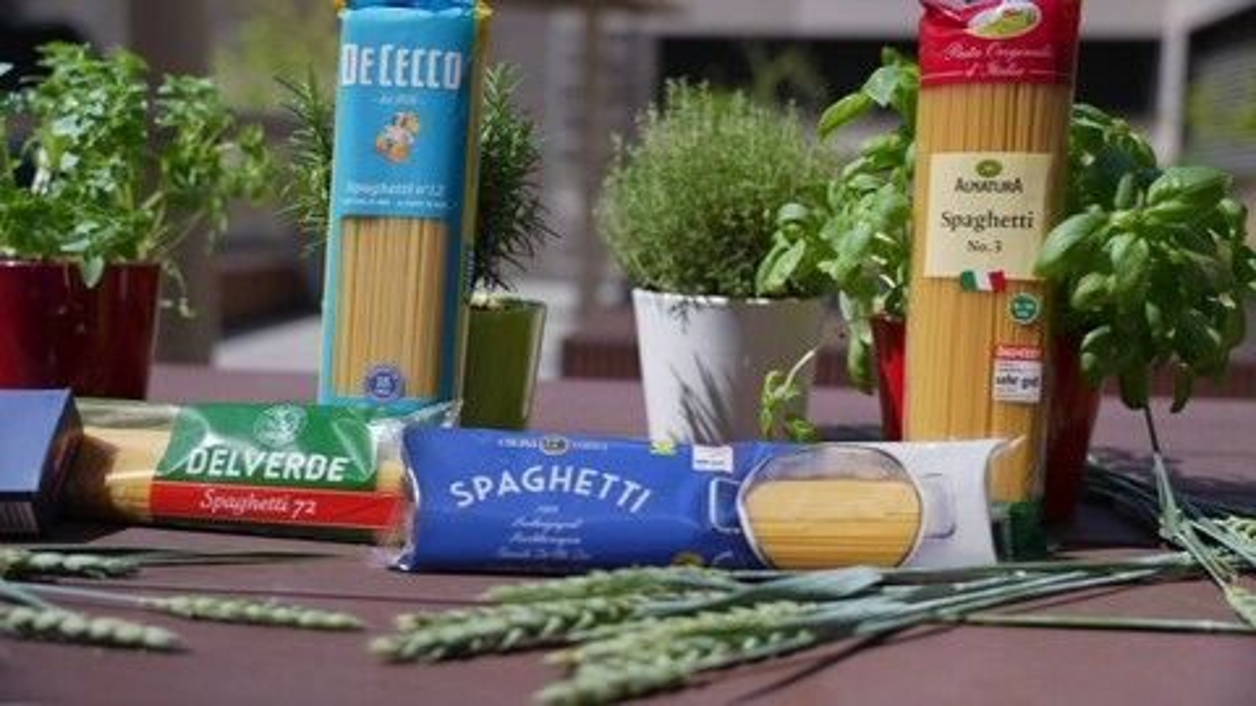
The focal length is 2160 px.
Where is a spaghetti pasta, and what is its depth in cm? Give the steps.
Position in the image: (242, 469)
Endpoints: (77, 464), (404, 474)
Span in the image = √((404 − 77)² + (474 − 464)²) = 327 px
Real span ≈ 16.4 cm
Depth = focal length × real span ÷ span in the image = 2160 × 16.4 ÷ 327 = 108.3 cm
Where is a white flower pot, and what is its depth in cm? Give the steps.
Position in the image: (718, 359)
Endpoints: (647, 393), (820, 312)
Span in the image = √((820 − 647)² + (393 − 312)²) = 191 px
Real span ≈ 11.3 cm
Depth = focal length × real span ÷ span in the image = 2160 × 11.3 ÷ 191 = 127.8 cm
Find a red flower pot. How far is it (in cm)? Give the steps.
Position in the image: (1058, 419)
Endpoints: (875, 351), (1089, 445)
Span in the image = √((1089 − 875)² + (445 − 351)²) = 234 px
Real span ≈ 12.5 cm
Depth = focal length × real span ÷ span in the image = 2160 × 12.5 ÷ 234 = 115.4 cm
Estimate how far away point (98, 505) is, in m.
1.09
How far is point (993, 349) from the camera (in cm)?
108.0
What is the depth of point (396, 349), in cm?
113.6
